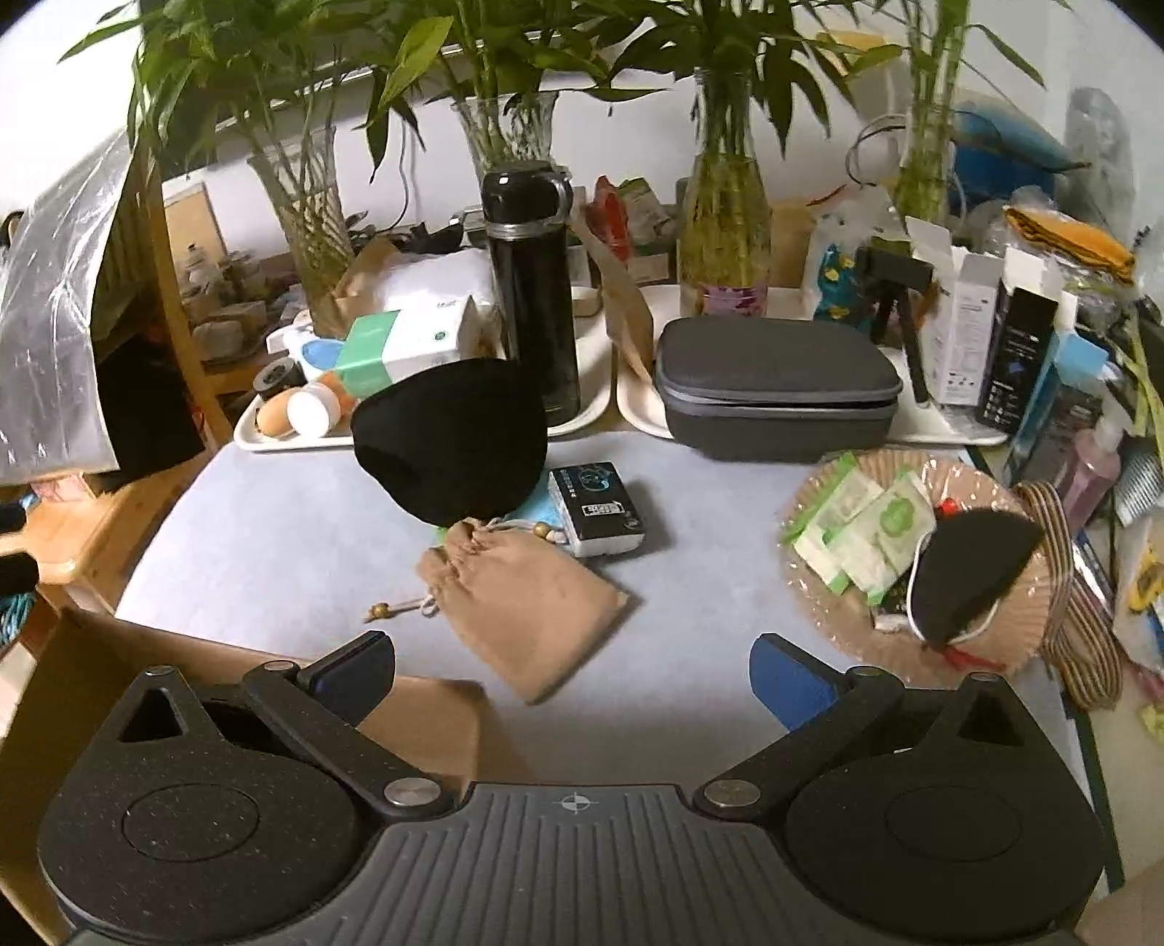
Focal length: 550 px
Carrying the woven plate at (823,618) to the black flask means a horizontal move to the left in the frame.
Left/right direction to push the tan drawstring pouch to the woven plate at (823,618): right.
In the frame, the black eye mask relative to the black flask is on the right.
